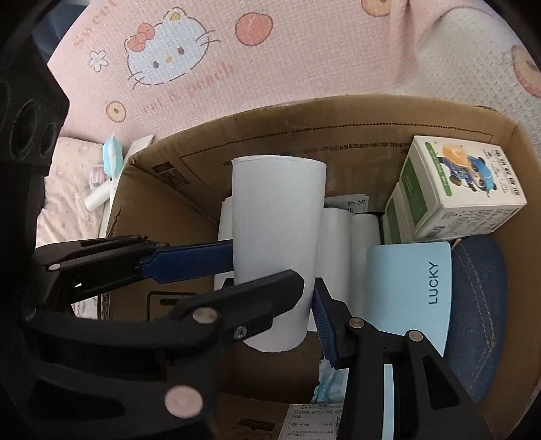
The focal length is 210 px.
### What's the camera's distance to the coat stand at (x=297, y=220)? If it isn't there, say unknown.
unknown

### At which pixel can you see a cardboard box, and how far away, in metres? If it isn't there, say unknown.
(x=210, y=138), 0.112 meters

